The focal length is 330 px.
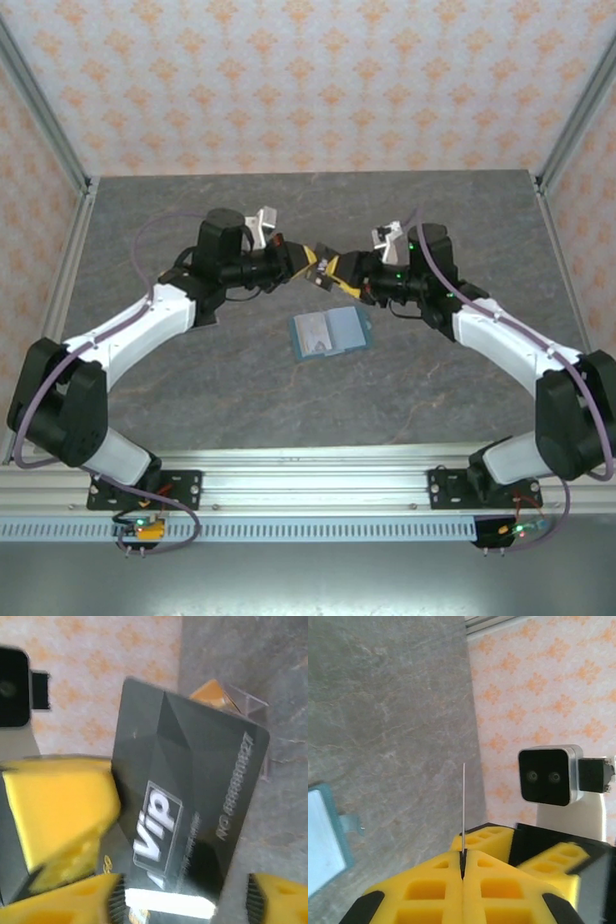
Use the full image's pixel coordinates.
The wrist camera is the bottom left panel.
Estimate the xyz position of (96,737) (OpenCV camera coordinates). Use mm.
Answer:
(-123, -71, 716)

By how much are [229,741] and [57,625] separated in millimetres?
694

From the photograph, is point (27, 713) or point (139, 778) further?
point (27, 713)

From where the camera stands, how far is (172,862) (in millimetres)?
96

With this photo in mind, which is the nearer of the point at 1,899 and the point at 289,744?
the point at 1,899

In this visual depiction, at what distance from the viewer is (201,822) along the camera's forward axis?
8.6 cm

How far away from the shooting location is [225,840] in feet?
0.27

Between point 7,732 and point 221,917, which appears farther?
point 221,917

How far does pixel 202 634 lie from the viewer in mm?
567

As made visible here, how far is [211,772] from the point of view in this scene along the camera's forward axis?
8.2 centimetres

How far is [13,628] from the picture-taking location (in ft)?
2.14

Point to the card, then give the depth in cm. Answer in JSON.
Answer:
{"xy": [186, 777], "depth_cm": 8.8}

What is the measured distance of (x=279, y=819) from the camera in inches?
13.83

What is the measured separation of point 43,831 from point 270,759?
31.4 centimetres

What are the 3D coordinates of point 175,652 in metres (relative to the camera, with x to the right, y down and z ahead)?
(0.049, -0.270, 0.740)

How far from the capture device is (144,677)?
2.393 ft

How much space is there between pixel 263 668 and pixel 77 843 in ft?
1.16
